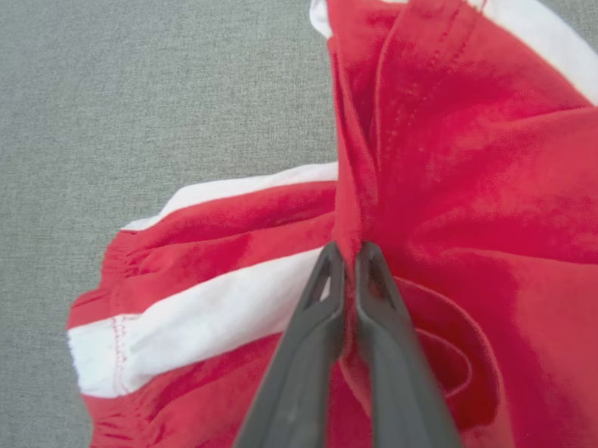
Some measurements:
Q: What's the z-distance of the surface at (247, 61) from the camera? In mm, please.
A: 197 mm
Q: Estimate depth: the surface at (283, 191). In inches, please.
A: 5.4 in
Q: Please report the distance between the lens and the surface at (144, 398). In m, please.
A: 0.112 m
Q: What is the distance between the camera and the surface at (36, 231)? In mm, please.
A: 210 mm
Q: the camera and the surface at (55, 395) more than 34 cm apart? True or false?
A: false
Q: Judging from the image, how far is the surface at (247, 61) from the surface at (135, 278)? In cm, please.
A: 12.7 cm
